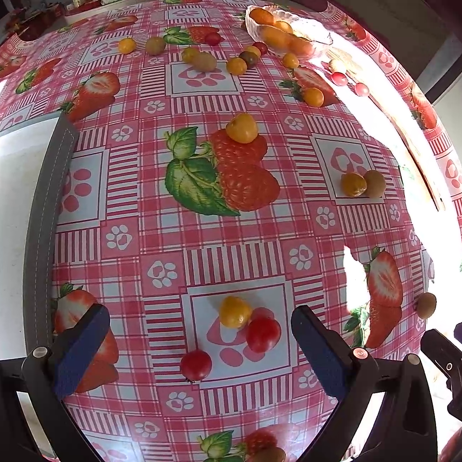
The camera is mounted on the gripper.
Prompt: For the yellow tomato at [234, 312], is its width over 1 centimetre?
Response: yep

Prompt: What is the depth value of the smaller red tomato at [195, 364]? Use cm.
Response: 11.7 centimetres

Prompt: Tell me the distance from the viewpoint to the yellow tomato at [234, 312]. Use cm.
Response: 12.4 centimetres

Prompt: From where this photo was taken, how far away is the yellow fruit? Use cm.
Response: 14.4 centimetres

